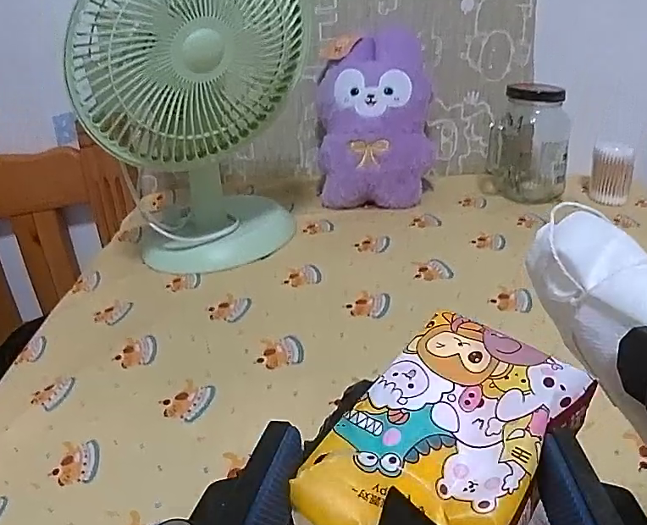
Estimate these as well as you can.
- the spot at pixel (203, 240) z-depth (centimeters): 51.0
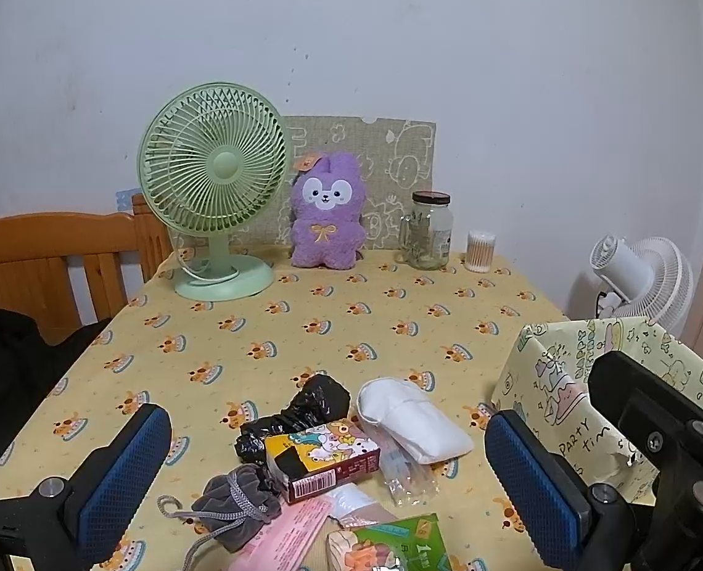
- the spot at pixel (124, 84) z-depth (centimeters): 60.6
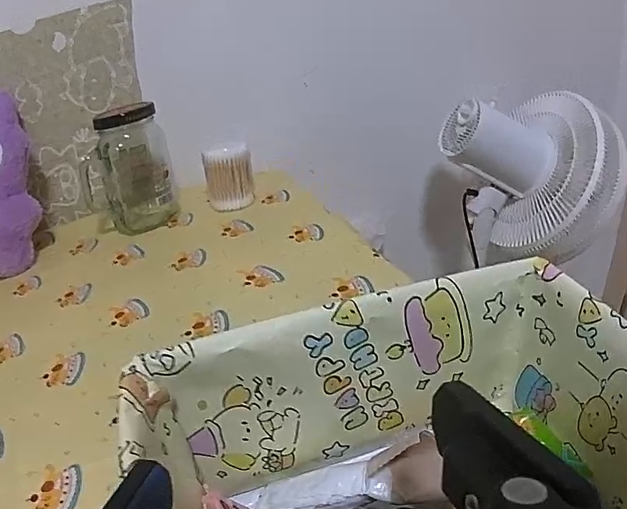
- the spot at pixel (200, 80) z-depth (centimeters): 59.8
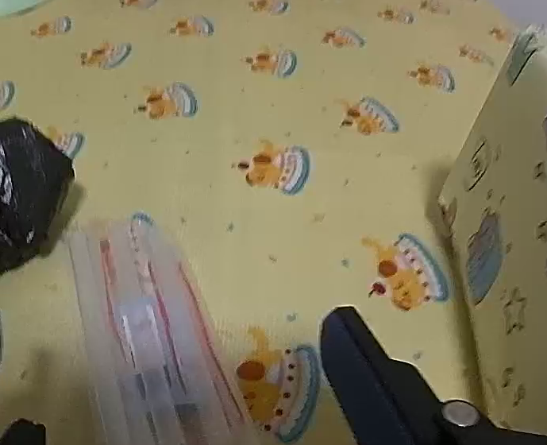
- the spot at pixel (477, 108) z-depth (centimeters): 30.3
